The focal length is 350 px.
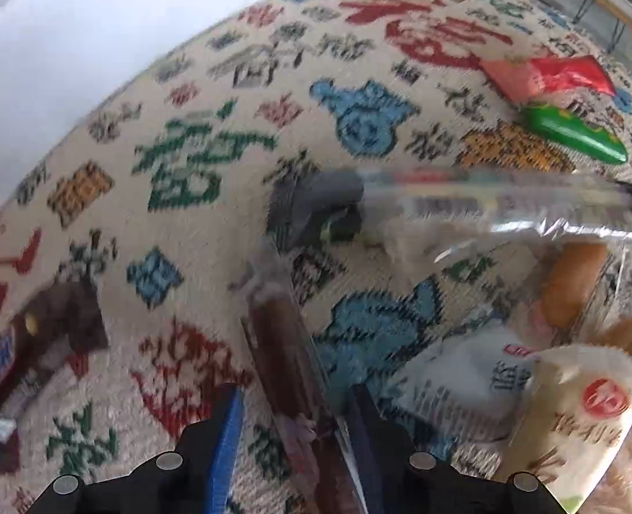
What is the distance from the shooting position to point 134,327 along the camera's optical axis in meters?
0.127

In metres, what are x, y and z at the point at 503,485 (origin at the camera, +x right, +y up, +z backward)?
(0.045, -0.051, -0.061)

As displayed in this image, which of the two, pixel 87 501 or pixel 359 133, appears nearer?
pixel 87 501

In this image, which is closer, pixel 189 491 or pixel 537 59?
pixel 189 491

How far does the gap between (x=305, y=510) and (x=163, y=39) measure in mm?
285

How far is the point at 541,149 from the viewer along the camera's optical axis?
0.568 feet

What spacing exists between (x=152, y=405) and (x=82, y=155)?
14.4 cm

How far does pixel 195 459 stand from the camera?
0.075m

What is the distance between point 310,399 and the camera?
0.106m

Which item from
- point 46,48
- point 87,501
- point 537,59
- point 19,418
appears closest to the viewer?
point 87,501

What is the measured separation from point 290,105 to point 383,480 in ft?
0.563

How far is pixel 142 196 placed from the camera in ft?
0.498

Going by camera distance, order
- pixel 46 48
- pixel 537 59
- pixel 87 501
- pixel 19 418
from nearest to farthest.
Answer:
pixel 87 501 → pixel 19 418 → pixel 46 48 → pixel 537 59

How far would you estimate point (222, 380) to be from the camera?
121 millimetres

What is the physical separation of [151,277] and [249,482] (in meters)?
0.091

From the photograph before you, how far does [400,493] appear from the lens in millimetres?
62

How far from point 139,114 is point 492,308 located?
0.207m

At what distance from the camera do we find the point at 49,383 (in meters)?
0.115

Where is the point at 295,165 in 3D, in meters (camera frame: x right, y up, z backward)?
(-0.009, 0.042, -0.159)

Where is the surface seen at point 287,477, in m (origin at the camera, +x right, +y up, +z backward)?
(-0.009, -0.078, -0.108)

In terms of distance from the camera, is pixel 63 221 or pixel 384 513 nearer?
pixel 384 513

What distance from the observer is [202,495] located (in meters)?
0.063

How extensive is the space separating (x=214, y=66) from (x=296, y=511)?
23.4cm
